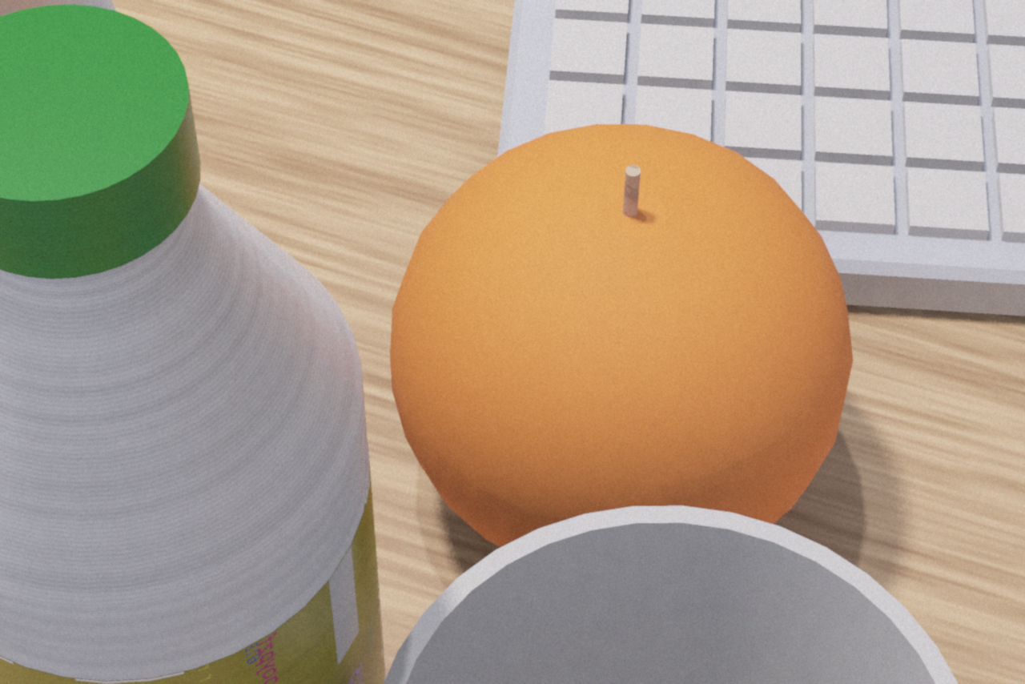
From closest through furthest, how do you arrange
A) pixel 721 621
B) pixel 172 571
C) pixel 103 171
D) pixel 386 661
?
1. pixel 103 171
2. pixel 172 571
3. pixel 721 621
4. pixel 386 661

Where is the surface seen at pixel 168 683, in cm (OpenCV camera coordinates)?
(-4.4, 4.4, 28.5)

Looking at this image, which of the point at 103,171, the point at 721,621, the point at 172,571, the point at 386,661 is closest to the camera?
the point at 103,171

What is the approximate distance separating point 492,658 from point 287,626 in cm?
5.4

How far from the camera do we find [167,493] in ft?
0.866

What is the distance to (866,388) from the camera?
17.60 inches

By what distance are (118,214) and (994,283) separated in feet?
0.824

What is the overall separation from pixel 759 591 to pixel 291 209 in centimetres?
17.7

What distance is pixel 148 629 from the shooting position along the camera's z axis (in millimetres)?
274

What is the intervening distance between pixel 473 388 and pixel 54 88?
139 millimetres

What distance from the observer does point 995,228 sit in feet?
1.493

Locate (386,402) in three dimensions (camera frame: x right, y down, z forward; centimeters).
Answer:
(-2.5, 1.2, 44.4)

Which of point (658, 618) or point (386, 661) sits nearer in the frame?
point (658, 618)

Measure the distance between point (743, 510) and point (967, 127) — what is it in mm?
129

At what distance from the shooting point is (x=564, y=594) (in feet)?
1.101

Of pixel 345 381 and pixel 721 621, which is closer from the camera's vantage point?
pixel 345 381

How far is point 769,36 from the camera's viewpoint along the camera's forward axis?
485 mm

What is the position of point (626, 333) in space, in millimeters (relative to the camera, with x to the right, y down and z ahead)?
(19, -1, 363)

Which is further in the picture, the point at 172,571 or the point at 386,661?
the point at 386,661

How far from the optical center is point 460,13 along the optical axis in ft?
1.682

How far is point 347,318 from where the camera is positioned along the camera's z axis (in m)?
0.457

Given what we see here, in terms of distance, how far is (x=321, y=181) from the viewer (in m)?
0.480

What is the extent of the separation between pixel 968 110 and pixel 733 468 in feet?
0.447
